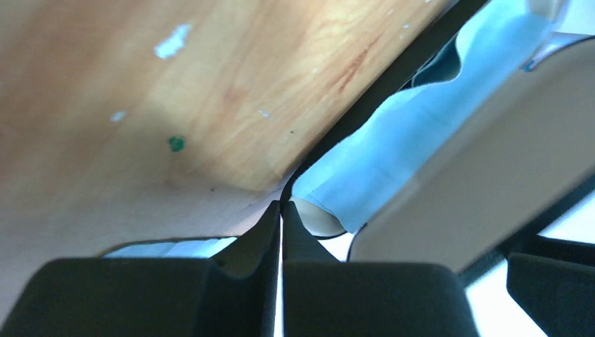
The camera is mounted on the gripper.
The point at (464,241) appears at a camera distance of 13 centimeters.
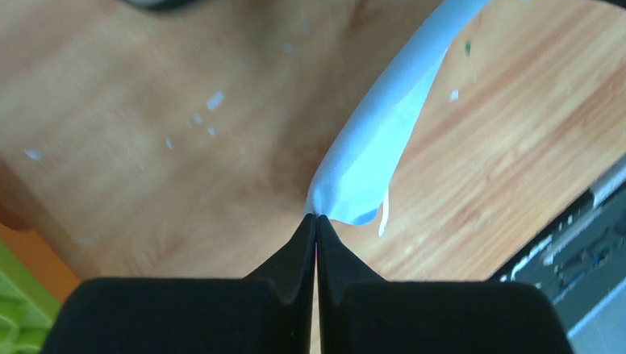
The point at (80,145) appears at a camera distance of 13 centimeters.
